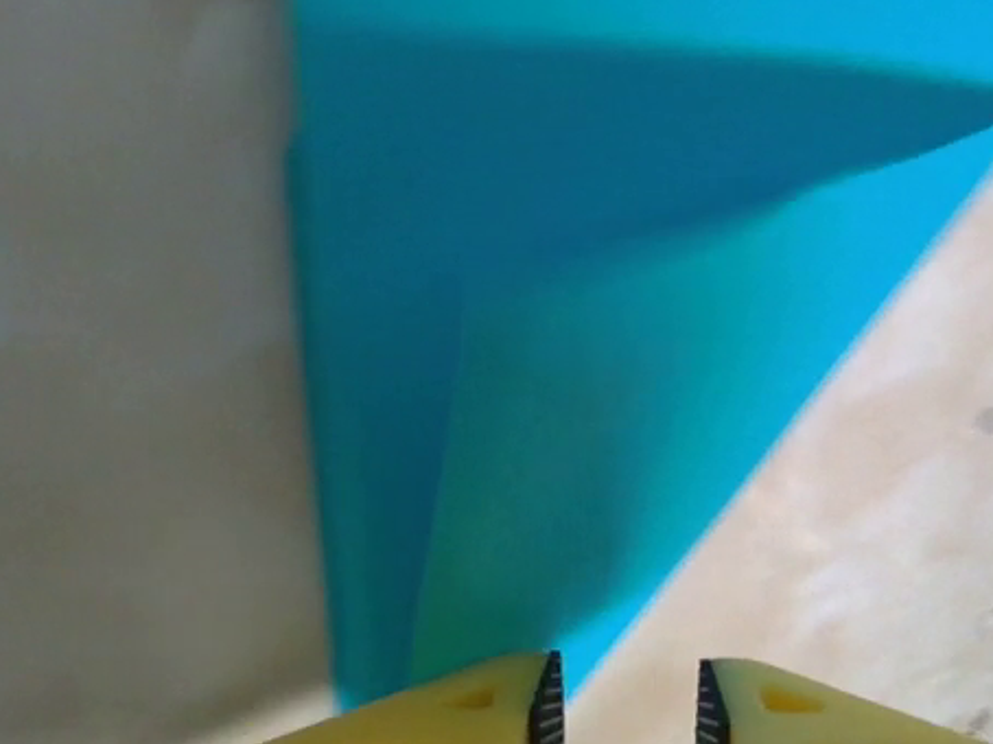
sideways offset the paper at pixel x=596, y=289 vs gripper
left by 4 millimeters
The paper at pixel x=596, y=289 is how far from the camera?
roughly 92 millimeters
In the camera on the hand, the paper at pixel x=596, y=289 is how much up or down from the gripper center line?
up by 40 millimeters
